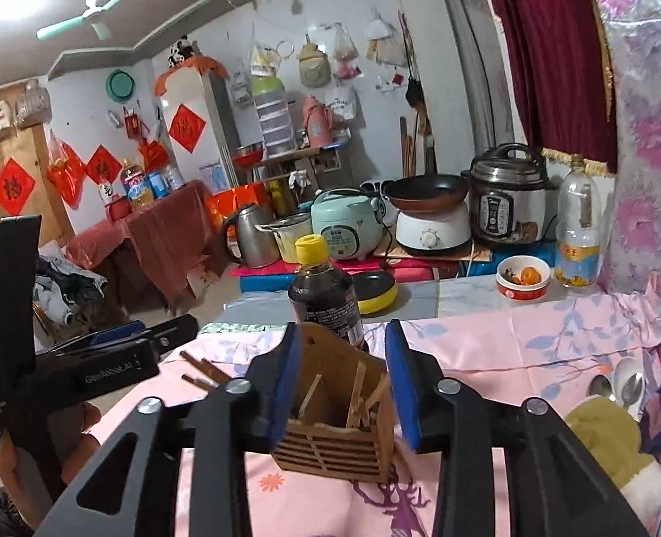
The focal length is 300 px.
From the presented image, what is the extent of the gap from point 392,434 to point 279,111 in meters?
2.095

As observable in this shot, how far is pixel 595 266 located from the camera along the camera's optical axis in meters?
0.436

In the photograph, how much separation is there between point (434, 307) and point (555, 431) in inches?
22.72

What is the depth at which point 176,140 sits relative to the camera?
7.155 feet

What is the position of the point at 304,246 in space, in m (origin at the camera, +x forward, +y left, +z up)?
(0.311, 0.027, 0.023)

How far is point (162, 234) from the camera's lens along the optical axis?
164.5cm

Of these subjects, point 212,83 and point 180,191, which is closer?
point 180,191

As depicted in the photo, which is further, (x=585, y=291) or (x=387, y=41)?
(x=387, y=41)

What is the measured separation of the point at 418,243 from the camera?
79.7cm

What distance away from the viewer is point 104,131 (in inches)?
75.97

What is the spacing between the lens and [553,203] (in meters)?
0.661

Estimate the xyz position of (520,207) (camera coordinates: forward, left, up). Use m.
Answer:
(0.666, -0.502, 0.158)

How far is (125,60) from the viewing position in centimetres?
185.3

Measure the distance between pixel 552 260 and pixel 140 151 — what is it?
3156 mm

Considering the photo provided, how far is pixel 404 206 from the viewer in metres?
0.773

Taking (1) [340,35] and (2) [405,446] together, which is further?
(1) [340,35]

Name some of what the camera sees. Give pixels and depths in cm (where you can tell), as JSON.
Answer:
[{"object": "clear bottle", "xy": [577, 234]}, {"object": "wooden utensil holder", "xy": [328, 448], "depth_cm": 27.5}, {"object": "dark sauce bottle", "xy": [325, 302], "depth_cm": 30.9}]

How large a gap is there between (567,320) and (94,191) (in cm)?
299.3
